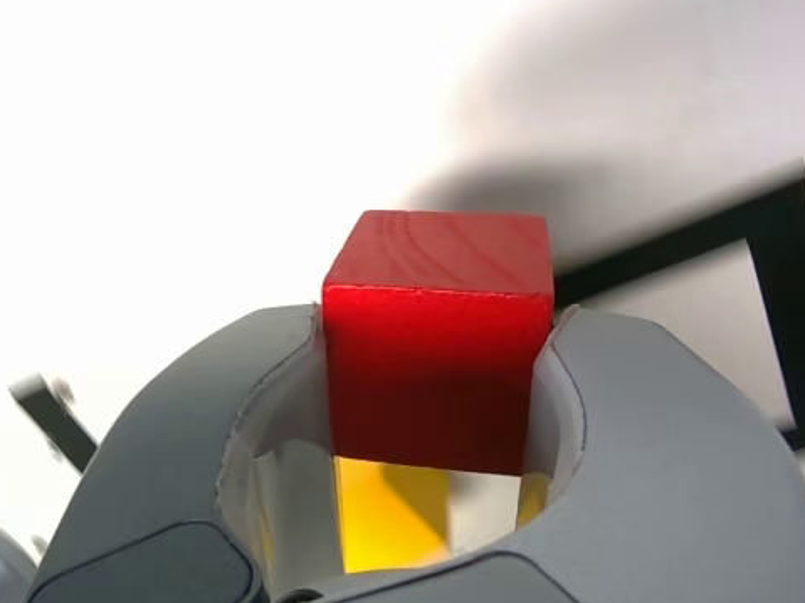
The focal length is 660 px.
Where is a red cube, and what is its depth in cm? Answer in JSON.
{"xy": [436, 296], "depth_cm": 10.4}
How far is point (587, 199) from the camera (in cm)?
19.7
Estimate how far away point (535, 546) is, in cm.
6.4
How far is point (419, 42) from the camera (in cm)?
18.3
